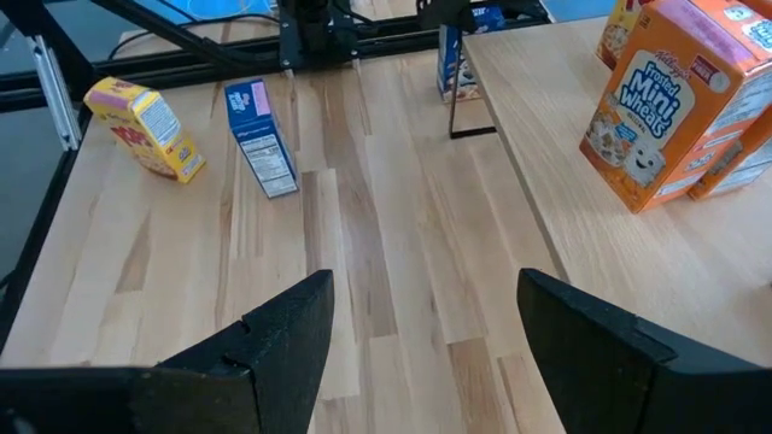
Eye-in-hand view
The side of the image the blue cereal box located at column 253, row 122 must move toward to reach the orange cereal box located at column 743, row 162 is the right.
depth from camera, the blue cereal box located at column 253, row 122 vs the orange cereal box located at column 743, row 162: farther
